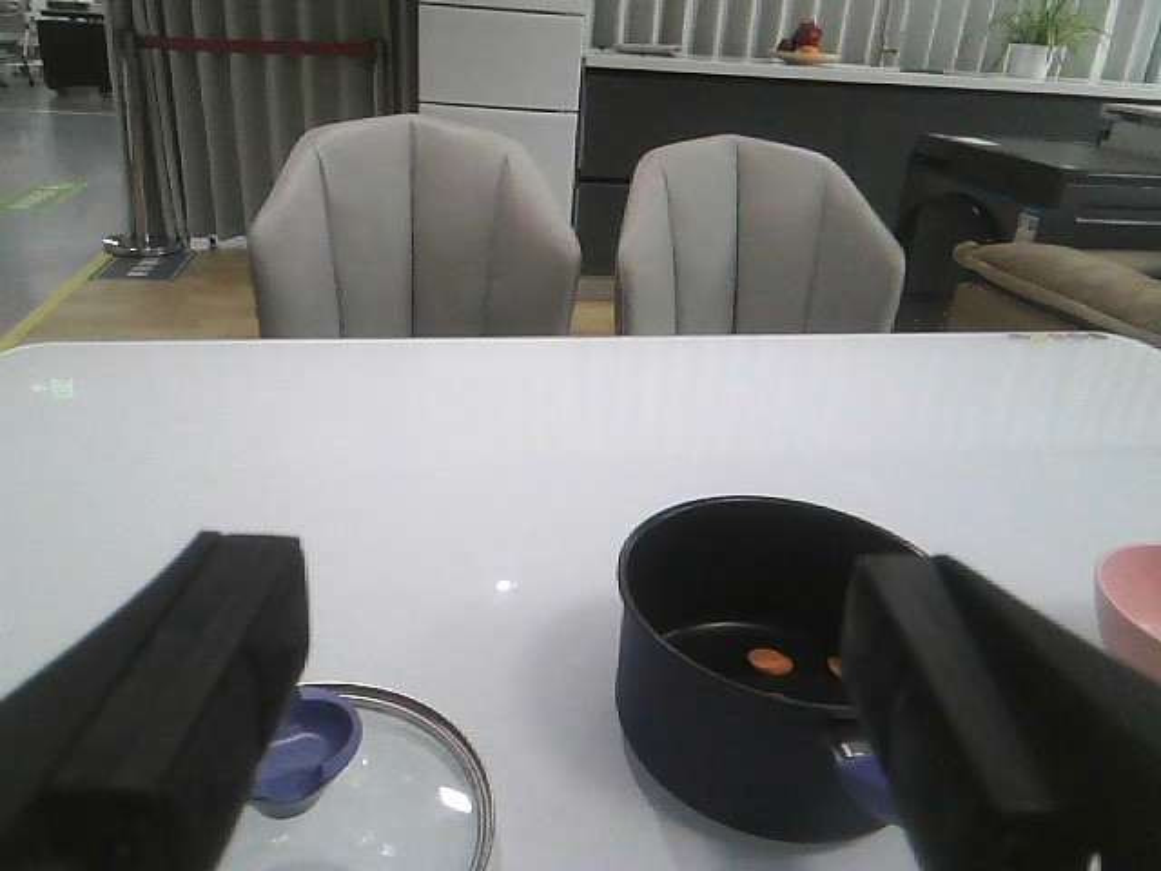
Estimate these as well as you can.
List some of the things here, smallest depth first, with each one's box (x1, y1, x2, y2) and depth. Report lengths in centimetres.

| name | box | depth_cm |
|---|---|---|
| black pot | [615, 497, 918, 842] | 36.9 |
| glass lid | [220, 684, 493, 871] | 41.2 |
| orange round object | [747, 648, 795, 677] | 50.7 |
| beige upholstered chair | [249, 114, 580, 338] | 139.4 |
| beige upholstered chair | [615, 134, 903, 334] | 146.3 |
| brown cushion | [956, 243, 1161, 347] | 164.2 |
| beige upholstered chair | [947, 241, 1161, 347] | 176.8 |

